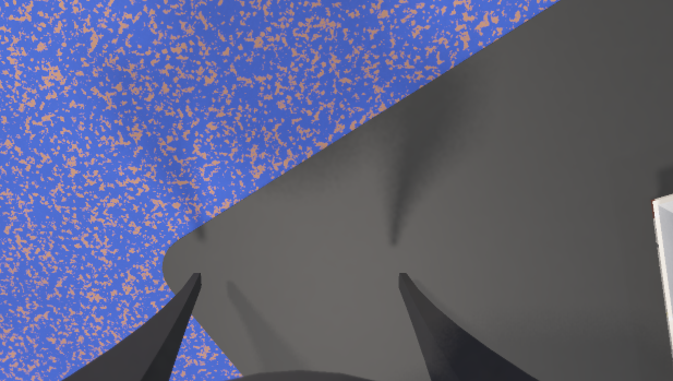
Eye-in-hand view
Prompt: How far apart are point (59, 282) and point (530, 254) in real space, point to point?
Response: About 18.3 centimetres

Prompt: I want to know how far point (153, 263) is from point (122, 118).
Response: About 5.8 centimetres

Prompt: Give me the depth of point (122, 118).
Response: About 15.3 centimetres

Prompt: Guess how far point (375, 154) is from the lens.
Response: About 16.2 centimetres

Prompt: What's the depth to point (59, 282)?
Response: About 17.4 centimetres

Prompt: Which has the larger depth value, point (146, 67) or point (530, 254)?
Response: Point (530, 254)

Prompt: What's the distance from my viewpoint to point (445, 181)?
Response: About 16.7 centimetres

